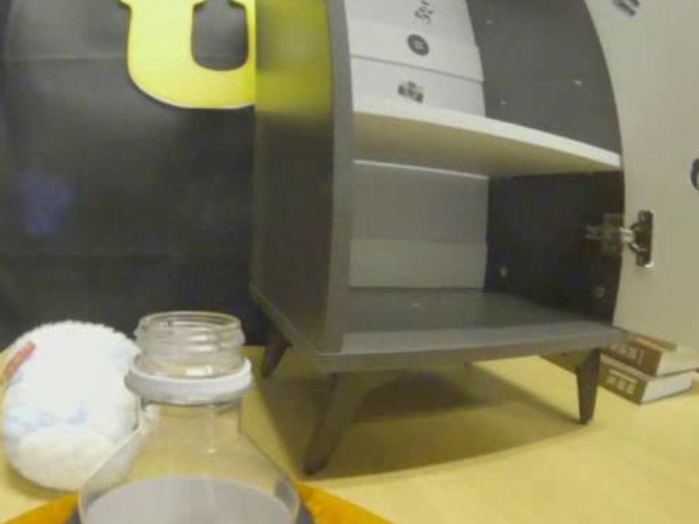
**Question:** Work out whether the spot at pixel (309, 192) or the spot at pixel (249, 56) is the more distant one.
**Answer:** the spot at pixel (249, 56)

**Question:** What's the distance to the spot at pixel (400, 30) from the camera position?
**Answer:** 652 mm

**Question:** The spot at pixel (560, 322) from the spot at pixel (201, 73), distance?
**Answer:** 690 mm

**Question:** Please identify which of the spot at pixel (17, 289) and the spot at pixel (560, 322) is nearest the camera.
**Answer:** the spot at pixel (560, 322)

